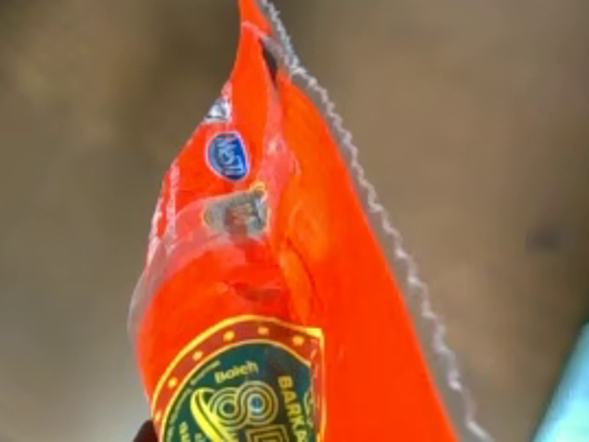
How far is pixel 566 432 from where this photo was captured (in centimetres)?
35.4

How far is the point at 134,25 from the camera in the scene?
47.6 cm

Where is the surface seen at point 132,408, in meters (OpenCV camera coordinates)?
(-0.094, 0.108, 0.403)

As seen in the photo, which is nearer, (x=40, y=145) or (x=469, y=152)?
(x=469, y=152)

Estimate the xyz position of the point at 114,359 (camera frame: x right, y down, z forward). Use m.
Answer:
(-0.106, 0.082, 0.413)

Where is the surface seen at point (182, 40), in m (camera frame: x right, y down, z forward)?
(-0.075, -0.119, 0.465)

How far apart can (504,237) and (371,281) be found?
1.050 ft

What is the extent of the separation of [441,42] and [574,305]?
16.9cm

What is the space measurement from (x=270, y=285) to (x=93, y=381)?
35.2 cm

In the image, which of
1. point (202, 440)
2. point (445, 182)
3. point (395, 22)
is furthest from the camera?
point (395, 22)

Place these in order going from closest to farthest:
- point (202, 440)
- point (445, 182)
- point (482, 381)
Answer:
point (202, 440) < point (482, 381) < point (445, 182)

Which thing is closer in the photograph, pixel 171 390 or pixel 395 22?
pixel 171 390

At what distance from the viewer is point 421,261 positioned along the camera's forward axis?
39.6 cm

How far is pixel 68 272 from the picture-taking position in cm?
43.4

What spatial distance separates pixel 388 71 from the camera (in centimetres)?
43.2

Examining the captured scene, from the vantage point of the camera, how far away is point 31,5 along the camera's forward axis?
1.631 feet

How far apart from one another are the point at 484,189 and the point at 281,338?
1.100ft

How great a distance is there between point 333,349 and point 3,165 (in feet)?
1.421

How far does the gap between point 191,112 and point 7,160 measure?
13.2cm

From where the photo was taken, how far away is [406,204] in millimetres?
407

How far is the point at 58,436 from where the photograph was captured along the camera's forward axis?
1.332 feet

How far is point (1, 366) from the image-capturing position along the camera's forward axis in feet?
1.393

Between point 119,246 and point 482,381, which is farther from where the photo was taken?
point 119,246
